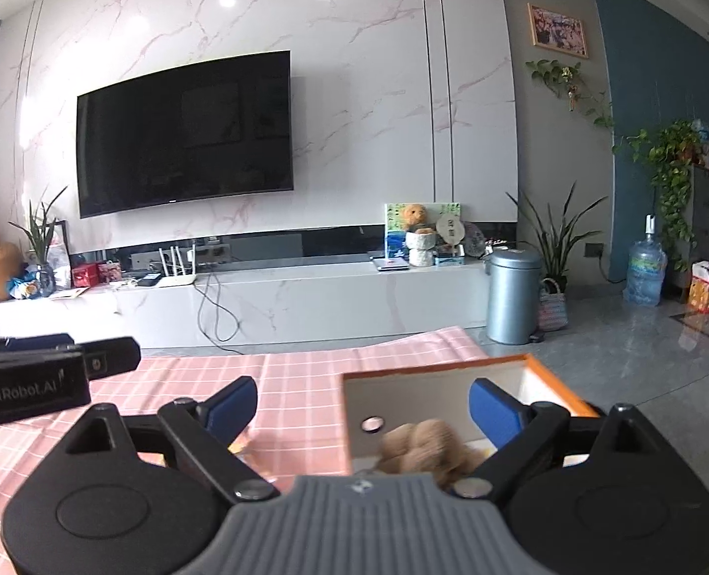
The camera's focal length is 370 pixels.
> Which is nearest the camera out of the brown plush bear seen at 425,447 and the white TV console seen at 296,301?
brown plush bear
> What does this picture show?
A robot gripper is held over a table with a checked cloth and an open box holding something brown and fuzzy, in a living room with a television and potted plants.
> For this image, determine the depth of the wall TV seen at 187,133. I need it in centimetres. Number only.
155
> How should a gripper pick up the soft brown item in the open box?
Gently, with a light squeeze
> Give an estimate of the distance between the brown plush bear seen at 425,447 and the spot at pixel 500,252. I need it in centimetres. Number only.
150
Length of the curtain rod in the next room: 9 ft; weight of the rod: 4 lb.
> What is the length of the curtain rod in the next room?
9 ft
